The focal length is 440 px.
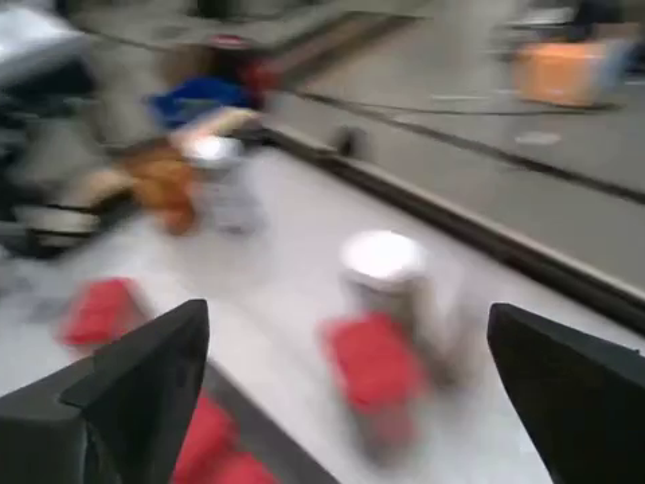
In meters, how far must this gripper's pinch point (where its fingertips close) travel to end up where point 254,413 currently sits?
0.178

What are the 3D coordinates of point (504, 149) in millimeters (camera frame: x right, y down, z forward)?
(917, -464, 2211)

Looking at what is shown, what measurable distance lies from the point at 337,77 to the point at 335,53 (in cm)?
50.2

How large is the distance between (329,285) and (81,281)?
30.3cm

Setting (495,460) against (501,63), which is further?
(501,63)

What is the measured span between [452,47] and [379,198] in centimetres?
326.4

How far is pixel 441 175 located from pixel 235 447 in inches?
80.20

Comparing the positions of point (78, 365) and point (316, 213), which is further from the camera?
point (316, 213)

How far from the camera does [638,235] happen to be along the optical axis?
5.384ft

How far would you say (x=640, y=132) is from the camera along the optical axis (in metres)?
2.140

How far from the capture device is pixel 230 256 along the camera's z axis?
499 mm

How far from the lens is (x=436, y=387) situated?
341mm

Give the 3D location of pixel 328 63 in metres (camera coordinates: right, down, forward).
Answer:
(0.045, -1.418, 3.462)

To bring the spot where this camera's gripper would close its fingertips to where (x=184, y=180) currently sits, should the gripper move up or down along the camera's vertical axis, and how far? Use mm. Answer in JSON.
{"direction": "up", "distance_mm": 92}

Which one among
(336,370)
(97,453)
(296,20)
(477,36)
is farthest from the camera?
(296,20)

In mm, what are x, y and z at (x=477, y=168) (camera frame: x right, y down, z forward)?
(754, -356, 2133)

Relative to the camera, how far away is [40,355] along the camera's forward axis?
432 millimetres

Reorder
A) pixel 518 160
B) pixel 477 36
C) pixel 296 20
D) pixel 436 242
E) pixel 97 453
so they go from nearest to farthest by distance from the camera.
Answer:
pixel 97 453 → pixel 436 242 → pixel 518 160 → pixel 477 36 → pixel 296 20

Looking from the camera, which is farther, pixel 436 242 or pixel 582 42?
pixel 582 42

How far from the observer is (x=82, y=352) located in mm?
337

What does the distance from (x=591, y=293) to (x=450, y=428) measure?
16.7 centimetres

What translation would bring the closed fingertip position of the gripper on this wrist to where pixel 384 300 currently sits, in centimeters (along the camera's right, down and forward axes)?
(3.6, 2.2, 19.6)

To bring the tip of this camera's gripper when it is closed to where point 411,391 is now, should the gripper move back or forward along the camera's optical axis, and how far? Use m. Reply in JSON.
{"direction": "forward", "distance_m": 0.150}

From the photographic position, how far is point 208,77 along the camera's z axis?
9.157ft

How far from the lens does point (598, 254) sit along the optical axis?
5.262 ft

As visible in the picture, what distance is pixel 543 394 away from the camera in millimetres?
87

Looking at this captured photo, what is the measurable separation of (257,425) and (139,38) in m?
4.425
